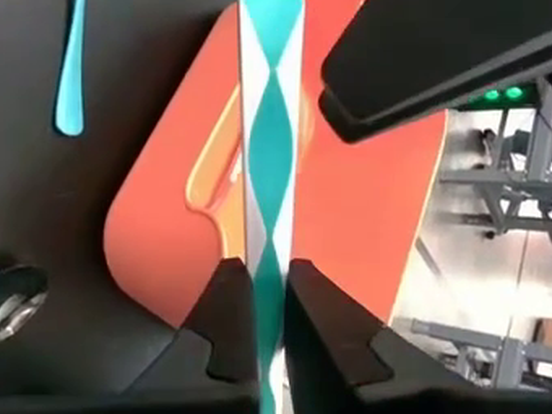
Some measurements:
In camera coordinates, the spot at (93, 127) has a depth of three hundred eight millimetres.
In camera coordinates, the spot at (293, 52) has a depth of eighty-four millimetres.
In camera coordinates, the spot at (419, 254) has a depth of three thousand one hundred twenty-seven millimetres.
In camera coordinates, the teal-and-white diamond-patterned handle at (270, 125) has a depth of eighty-seven millimetres.
In camera coordinates, the spot at (4, 323) has a depth of two hundred forty-nine millimetres.
In camera coordinates, the spot at (276, 239) has a depth of ninety-three millimetres.
The camera is separated from the spot at (211, 177) by three hundred ninety-eight millimetres.
By my estimate, the spot at (383, 69) is eighty-six millimetres from the camera.
